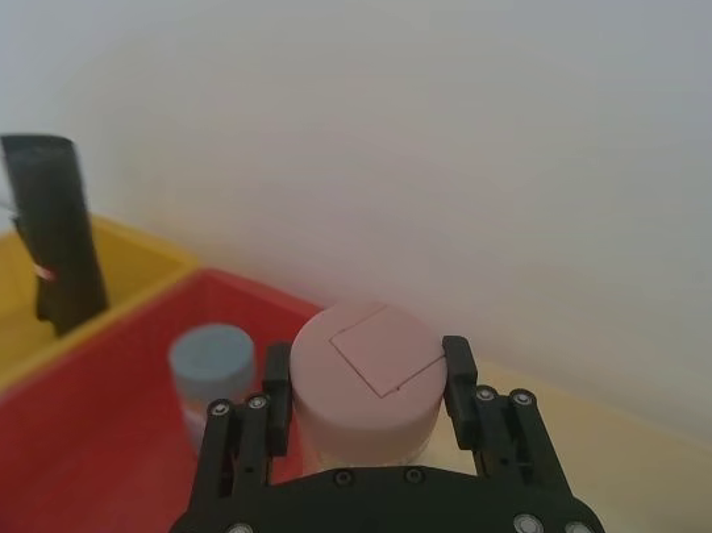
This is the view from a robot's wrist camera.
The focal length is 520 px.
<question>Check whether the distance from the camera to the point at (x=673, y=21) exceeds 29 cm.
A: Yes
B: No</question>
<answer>B: No</answer>
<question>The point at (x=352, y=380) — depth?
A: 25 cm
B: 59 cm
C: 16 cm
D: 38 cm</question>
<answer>C: 16 cm</answer>
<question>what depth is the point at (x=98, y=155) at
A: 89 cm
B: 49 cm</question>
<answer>B: 49 cm</answer>
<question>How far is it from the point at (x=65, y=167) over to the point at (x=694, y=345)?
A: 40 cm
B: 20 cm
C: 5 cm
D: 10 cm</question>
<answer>A: 40 cm</answer>
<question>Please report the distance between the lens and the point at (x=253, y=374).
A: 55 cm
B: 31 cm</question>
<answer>B: 31 cm</answer>
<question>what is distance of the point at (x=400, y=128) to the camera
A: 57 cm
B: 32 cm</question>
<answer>B: 32 cm</answer>
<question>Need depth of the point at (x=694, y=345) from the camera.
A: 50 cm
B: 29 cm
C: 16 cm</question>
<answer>B: 29 cm</answer>
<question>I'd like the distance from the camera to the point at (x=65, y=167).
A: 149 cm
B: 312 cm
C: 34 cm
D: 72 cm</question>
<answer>C: 34 cm</answer>
